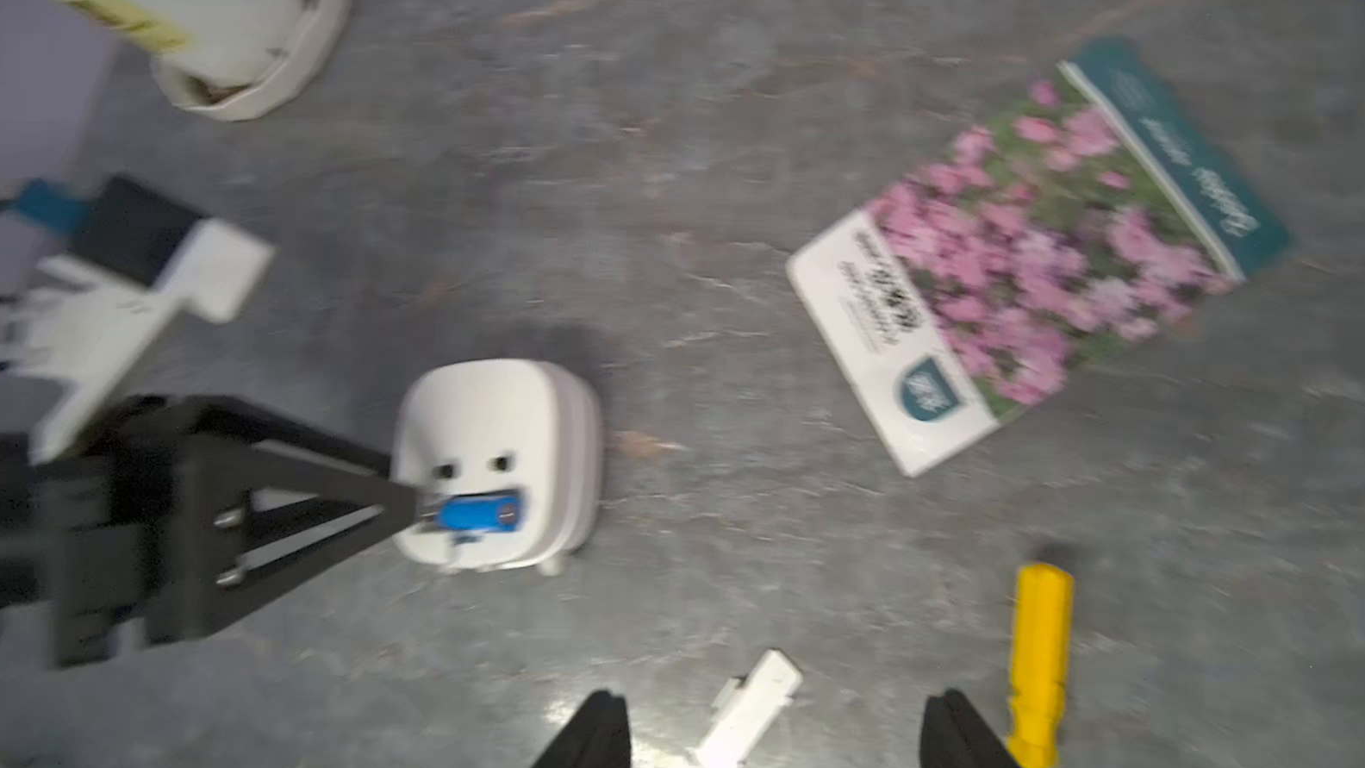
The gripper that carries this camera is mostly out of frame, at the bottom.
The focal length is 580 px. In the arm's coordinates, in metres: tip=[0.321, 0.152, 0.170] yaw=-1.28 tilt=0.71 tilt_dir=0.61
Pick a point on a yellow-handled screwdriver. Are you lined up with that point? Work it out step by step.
Yellow-handled screwdriver: pixel (1043, 579)
Going straight down, the gripper lands at: (868, 605)
Error right in the image ≈ 0.067 m
Error up in the image ≈ 0.013 m
Image right, in the arm's axes = (cos(yaw), sin(yaw)) = (cos(-1.28), sin(-1.28)) = (0.287, -0.958)
Image up, in the arm's axes = (-sin(yaw), cos(yaw)) = (0.958, 0.287)
Move = error right * image right + error up * image up = 0.067 * (0.287, -0.958) + 0.013 * (0.958, 0.287) = (0.032, -0.060) m
New position = tip + move = (0.321, 0.152) + (0.032, -0.060) = (0.353, 0.092) m
Distance to move = sqrt(0.032^2 + (-0.060)^2) = 0.068 m
Lined up (within 0.02 m)? 0.068 >= 0.02, so no
